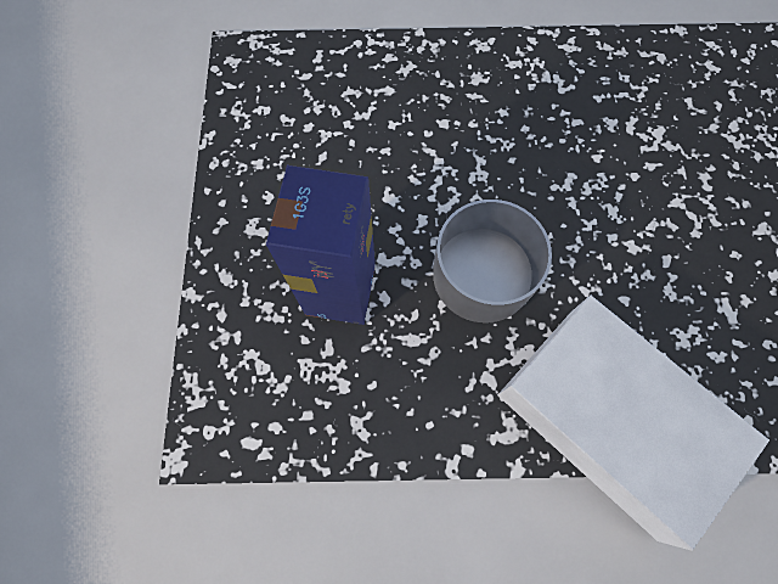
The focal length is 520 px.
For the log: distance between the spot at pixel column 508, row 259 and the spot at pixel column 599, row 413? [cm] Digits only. 12.1
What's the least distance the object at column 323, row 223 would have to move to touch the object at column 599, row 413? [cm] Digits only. 10.1
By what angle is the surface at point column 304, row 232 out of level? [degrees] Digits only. 0
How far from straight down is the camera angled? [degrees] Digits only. 19
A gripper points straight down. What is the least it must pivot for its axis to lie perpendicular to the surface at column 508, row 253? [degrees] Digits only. 0
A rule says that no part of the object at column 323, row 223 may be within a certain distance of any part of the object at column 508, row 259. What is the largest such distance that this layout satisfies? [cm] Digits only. 4.1
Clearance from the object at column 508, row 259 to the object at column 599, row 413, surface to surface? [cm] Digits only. 2.6
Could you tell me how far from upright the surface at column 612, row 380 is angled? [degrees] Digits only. 90
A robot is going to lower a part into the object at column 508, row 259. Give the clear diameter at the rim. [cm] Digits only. 6.9
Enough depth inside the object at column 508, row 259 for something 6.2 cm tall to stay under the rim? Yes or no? no
